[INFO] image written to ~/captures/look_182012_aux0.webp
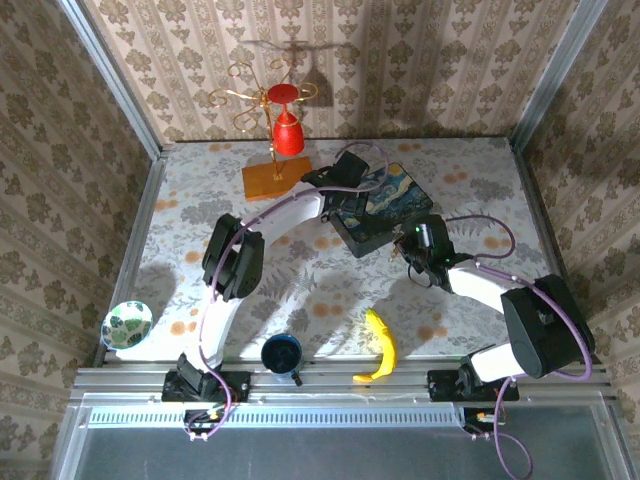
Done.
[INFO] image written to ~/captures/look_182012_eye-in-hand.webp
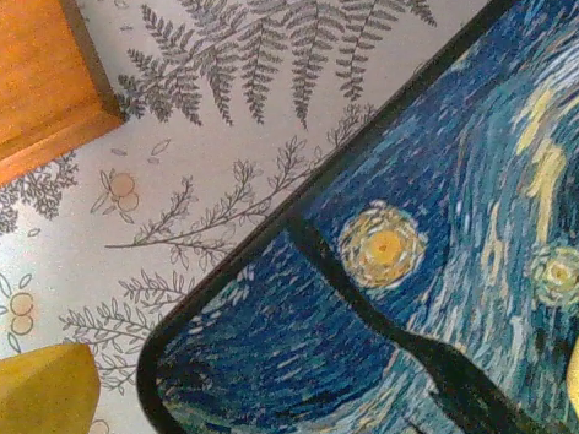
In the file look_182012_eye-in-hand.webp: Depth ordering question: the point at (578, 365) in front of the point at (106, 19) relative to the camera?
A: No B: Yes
B
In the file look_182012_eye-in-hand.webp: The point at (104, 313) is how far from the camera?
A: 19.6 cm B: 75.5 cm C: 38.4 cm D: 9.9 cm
A
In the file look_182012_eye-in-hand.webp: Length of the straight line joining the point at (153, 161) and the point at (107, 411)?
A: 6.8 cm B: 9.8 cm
B
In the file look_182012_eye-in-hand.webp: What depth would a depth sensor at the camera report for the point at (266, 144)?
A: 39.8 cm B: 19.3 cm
B
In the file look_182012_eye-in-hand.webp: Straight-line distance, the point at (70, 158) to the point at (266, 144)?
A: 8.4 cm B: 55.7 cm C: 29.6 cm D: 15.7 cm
A
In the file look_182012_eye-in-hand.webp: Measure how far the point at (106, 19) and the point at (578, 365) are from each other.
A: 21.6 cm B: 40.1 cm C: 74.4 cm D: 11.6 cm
A
